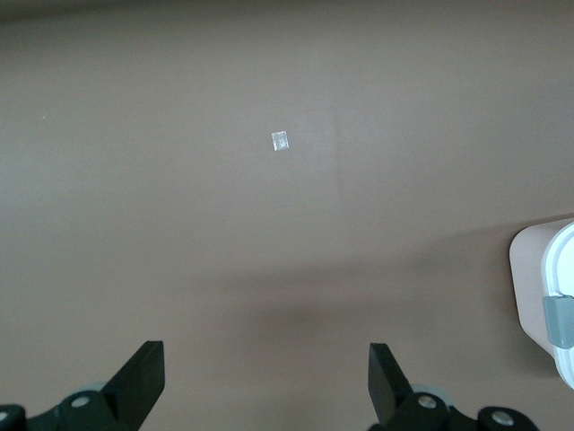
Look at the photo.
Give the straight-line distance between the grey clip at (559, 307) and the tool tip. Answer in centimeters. Around 43.0cm, I'd say.
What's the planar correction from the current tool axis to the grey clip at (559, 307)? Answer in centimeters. Move the gripper 34.0cm right and 6.8cm down.
